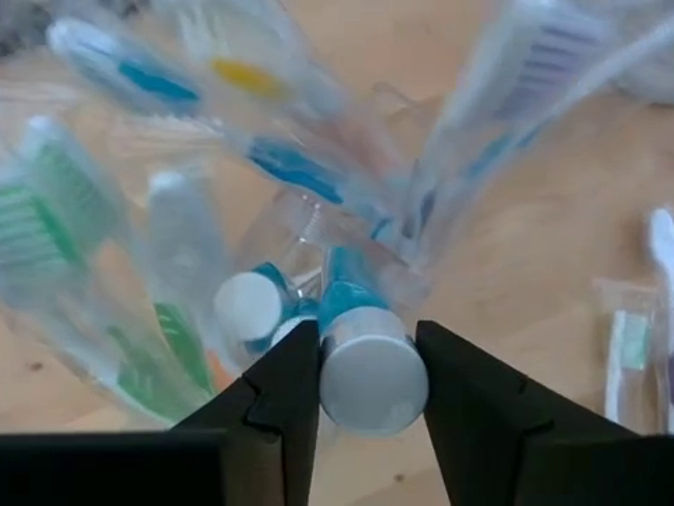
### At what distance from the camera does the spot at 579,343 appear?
Its depth is about 24.9 centimeters.

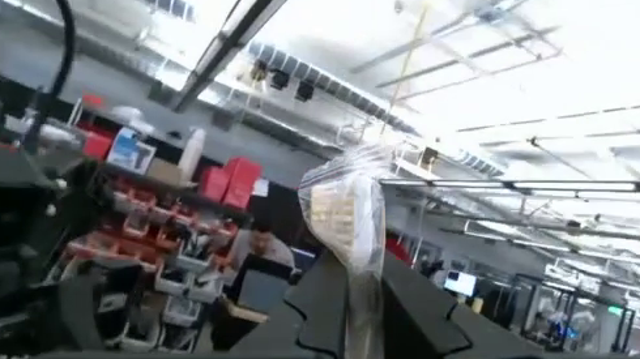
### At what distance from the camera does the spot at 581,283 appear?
Its depth is about 503.9 centimeters.

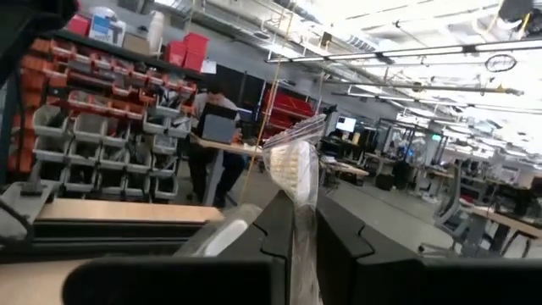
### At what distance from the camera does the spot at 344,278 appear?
Its depth is about 6.4 centimeters.

